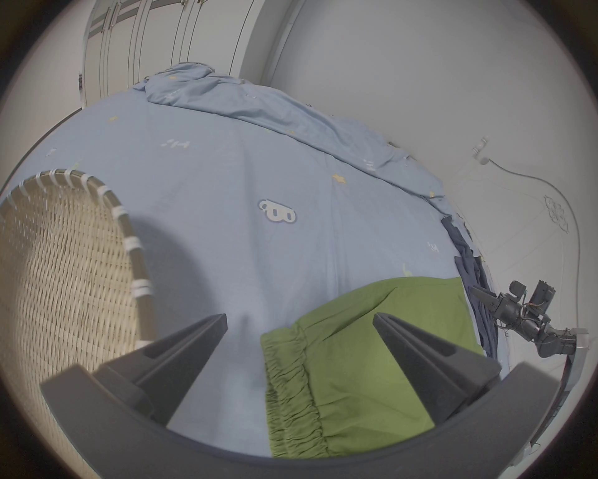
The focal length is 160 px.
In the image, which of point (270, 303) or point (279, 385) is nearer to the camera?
point (279, 385)

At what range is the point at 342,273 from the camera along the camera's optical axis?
18.9cm

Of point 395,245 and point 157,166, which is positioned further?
point 395,245

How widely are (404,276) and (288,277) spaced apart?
0.198 meters

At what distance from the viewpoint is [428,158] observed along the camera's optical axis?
44.99 inches

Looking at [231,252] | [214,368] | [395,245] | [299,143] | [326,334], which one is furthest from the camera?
[299,143]

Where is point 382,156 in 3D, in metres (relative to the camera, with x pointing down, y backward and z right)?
(-0.268, -0.450, 0.268)

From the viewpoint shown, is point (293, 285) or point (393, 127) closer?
point (293, 285)

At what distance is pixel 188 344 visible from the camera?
0.053 meters

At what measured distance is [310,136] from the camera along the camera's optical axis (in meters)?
0.389

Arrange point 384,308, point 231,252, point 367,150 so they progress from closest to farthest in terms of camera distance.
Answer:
point 231,252, point 384,308, point 367,150

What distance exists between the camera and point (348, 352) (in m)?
0.127

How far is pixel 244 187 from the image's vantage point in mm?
207

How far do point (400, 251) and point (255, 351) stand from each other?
0.280m

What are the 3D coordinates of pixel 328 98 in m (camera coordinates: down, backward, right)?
(-1.101, -1.002, 0.226)

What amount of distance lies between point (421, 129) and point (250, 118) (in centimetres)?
156.3

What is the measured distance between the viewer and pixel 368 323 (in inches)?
5.92

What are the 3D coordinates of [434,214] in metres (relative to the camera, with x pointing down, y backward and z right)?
(-0.101, -0.524, 0.540)

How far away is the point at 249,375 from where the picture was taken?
0.323 feet

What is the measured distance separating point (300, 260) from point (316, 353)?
0.311 feet

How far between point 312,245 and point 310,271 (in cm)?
3.4

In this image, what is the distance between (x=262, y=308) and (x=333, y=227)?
0.148m

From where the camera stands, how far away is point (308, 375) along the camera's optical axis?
0.342 ft
